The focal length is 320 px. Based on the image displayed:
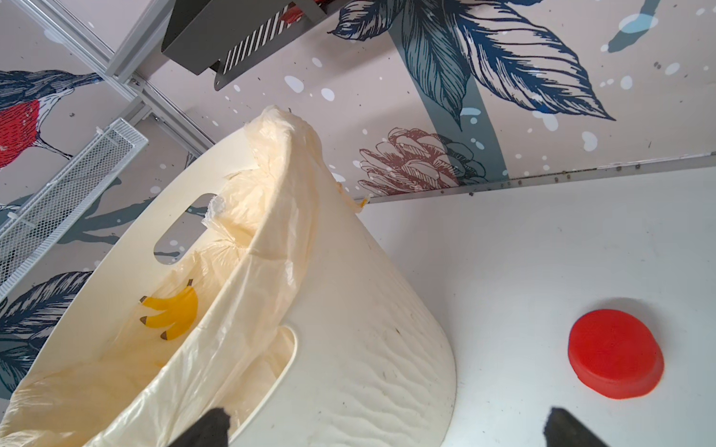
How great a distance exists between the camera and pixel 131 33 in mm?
567

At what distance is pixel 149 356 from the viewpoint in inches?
12.57

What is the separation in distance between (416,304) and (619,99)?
325 millimetres

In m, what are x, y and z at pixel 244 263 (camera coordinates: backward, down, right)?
(-0.153, 0.018, -0.052)

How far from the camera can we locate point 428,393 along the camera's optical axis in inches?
11.52

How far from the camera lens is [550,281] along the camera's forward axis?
0.353m

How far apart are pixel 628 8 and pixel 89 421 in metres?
0.551

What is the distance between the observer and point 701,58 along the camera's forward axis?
29.9cm

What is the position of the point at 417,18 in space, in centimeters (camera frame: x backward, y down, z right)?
(-39.9, -23.1, 7.5)

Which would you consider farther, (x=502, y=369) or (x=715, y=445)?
(x=502, y=369)

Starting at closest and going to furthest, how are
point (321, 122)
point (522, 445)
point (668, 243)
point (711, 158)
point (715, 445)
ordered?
point (715, 445) < point (522, 445) < point (668, 243) < point (711, 158) < point (321, 122)

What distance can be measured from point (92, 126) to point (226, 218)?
0.508m

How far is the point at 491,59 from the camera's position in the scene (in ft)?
1.293

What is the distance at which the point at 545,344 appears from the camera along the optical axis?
31.9cm

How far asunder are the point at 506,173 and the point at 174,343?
1.620ft

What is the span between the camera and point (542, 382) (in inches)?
11.87

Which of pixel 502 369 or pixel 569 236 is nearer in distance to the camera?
pixel 502 369

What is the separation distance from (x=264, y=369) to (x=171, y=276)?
237 millimetres

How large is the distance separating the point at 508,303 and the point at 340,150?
409 mm

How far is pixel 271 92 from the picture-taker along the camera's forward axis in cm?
60.0

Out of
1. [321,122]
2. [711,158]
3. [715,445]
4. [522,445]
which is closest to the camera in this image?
[715,445]

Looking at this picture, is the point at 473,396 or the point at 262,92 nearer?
the point at 473,396

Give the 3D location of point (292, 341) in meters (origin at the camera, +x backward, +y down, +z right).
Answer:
(-0.178, 0.061, -0.035)
